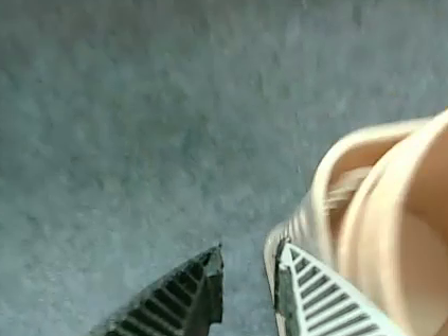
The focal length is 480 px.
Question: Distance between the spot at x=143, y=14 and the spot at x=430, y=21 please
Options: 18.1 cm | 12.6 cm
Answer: 18.1 cm

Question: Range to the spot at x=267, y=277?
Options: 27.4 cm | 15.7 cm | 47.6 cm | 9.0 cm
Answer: 27.4 cm

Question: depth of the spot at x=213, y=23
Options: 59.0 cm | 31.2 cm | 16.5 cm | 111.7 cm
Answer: 31.2 cm

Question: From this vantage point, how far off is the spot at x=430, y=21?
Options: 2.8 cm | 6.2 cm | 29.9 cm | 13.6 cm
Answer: 29.9 cm

